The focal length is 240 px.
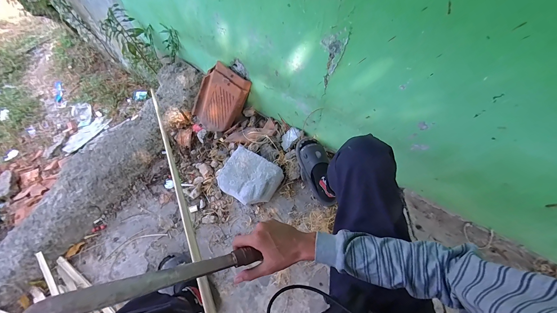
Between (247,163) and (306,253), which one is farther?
(247,163)

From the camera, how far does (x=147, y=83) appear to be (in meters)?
1.915

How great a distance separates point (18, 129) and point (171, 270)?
8.460 feet

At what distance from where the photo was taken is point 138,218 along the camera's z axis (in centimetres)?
103.9

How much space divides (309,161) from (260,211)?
0.293 metres

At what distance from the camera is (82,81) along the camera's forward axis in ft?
7.175

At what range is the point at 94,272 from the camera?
93.7 cm

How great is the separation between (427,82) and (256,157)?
666mm

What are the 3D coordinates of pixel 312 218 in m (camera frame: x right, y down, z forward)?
(0.126, 0.228, 0.885)

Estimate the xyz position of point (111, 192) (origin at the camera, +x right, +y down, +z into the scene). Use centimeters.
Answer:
(-74.3, 16.0, 106.9)

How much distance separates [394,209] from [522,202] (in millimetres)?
529

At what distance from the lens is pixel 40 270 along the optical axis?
917 mm

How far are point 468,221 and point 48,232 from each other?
1614 millimetres

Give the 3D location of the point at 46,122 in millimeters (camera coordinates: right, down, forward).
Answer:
(-1938, -285, 2004)

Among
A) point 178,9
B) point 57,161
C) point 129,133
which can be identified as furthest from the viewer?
point 57,161

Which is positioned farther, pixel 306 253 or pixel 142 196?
pixel 142 196

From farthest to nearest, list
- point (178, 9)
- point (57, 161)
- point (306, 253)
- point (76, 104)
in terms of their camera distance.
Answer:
point (76, 104)
point (57, 161)
point (178, 9)
point (306, 253)

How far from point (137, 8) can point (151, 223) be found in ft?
3.462

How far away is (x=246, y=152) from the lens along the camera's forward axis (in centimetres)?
104.5

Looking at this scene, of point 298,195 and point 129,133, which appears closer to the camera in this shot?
point 298,195

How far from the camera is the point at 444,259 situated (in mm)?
377

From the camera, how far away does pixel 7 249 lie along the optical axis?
3.028 ft

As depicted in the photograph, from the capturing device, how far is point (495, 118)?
55.7 cm
